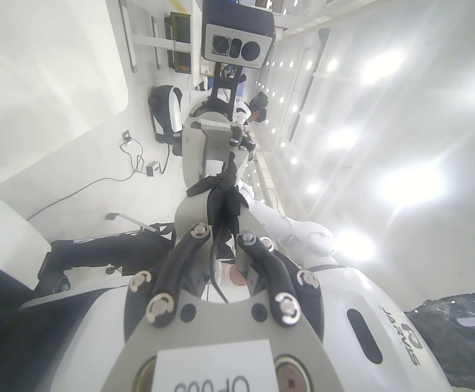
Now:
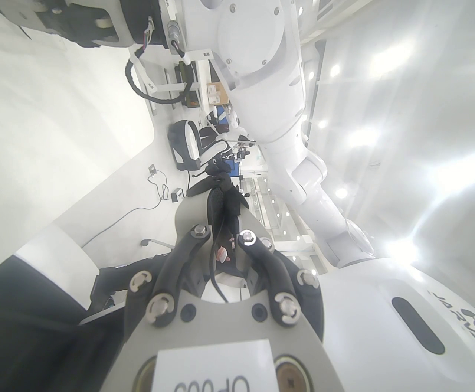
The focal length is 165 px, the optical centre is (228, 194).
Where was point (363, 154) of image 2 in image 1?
[339, 155]
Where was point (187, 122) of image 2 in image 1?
[173, 89]
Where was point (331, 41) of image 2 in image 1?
[335, 31]
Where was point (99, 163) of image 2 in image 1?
[45, 131]
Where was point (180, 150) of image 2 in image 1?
[161, 119]
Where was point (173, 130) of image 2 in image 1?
[155, 95]
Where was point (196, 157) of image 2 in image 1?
[179, 130]
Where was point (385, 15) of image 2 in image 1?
[389, 18]
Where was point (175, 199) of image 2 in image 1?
[150, 173]
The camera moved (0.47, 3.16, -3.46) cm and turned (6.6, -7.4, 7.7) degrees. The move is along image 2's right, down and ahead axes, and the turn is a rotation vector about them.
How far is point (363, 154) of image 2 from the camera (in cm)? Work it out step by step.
Same point in image 1: (339, 155)
Lens distortion: small
Corrected for the turn = (339, 155) rotated by (-6.6, 7.4, -7.7) degrees = (364, 155)
Parallax in x = 364 − 363 = 1 px, too small to triangulate
Depth ≈ 428.5 cm
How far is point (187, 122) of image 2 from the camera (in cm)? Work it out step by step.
Same point in image 1: (173, 89)
Lens distortion: small
Corrected for the turn = (173, 89) rotated by (-6.6, 7.4, -7.7) degrees = (187, 123)
Parallax in y = 123 − 122 = 1 px, too small to triangulate
Depth ≈ 231.5 cm
